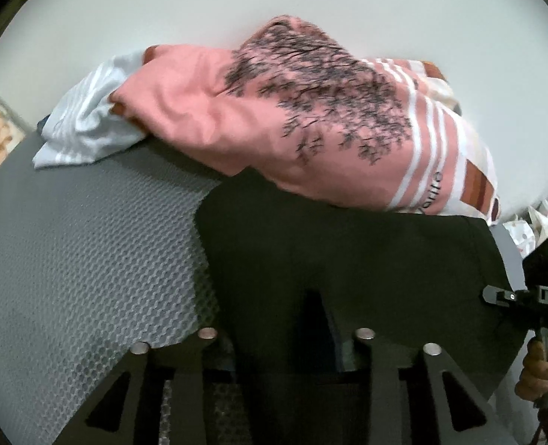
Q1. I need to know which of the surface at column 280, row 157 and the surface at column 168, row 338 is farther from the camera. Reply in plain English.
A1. Of the surface at column 280, row 157 and the surface at column 168, row 338, the one sitting further away is the surface at column 280, row 157.

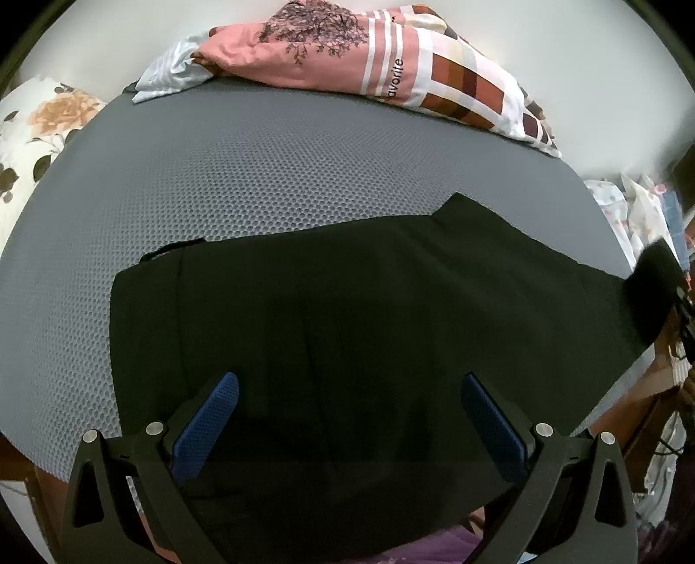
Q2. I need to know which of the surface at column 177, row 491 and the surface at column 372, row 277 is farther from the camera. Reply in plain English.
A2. Of the surface at column 177, row 491 and the surface at column 372, row 277, the one sitting further away is the surface at column 372, row 277.

